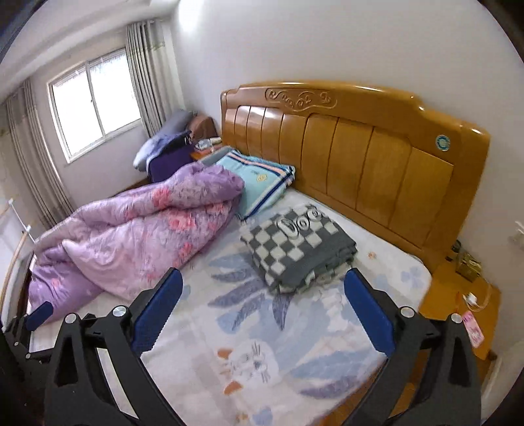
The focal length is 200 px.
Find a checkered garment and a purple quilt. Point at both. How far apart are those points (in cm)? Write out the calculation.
Checkered garment: pixel (297, 247), depth ≈ 71.0 cm
Purple quilt: pixel (117, 244), depth ≈ 77.4 cm
Offset in the image plane ≈ 81.0 cm
Depth offset = 77.4 − 71.0 = 6.4 cm
Straight-line distance = √(offset in the image plane² + depth offset²) = √(81.0² + 6.4²) = 81.3 cm
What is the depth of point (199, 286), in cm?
74.1
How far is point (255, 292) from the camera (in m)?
0.698
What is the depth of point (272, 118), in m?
1.074
